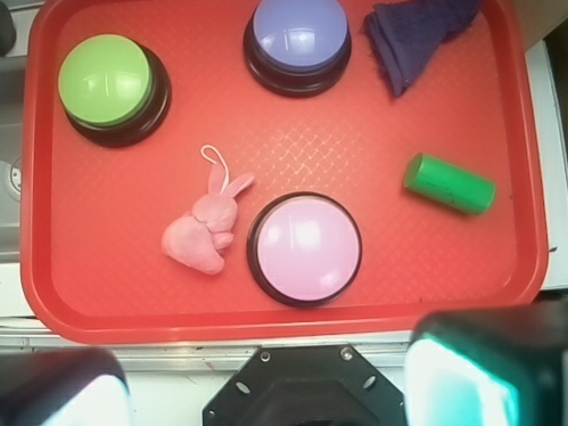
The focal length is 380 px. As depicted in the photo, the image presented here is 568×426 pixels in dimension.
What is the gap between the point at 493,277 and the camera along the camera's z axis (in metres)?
0.31

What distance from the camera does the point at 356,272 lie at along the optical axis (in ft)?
0.92

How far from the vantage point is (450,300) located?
0.31 meters

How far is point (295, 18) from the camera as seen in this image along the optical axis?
0.29m

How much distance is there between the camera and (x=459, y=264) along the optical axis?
310 mm

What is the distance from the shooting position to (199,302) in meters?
0.30

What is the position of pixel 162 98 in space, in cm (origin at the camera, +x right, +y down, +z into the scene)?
(-10.0, -9.4, 30.8)

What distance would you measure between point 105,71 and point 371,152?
8.75 inches

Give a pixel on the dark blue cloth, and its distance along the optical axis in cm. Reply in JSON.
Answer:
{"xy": [417, 35], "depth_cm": 31.4}

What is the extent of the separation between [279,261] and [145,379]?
155 millimetres

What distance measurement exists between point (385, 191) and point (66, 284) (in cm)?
27.6

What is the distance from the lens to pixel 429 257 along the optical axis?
31.0 cm

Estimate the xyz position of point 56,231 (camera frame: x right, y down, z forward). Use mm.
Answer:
(-192, 15, 306)

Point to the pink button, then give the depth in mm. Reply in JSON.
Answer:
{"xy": [307, 250], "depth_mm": 276}

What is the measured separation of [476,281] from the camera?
0.31 meters

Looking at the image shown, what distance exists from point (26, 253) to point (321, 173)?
9.80 inches
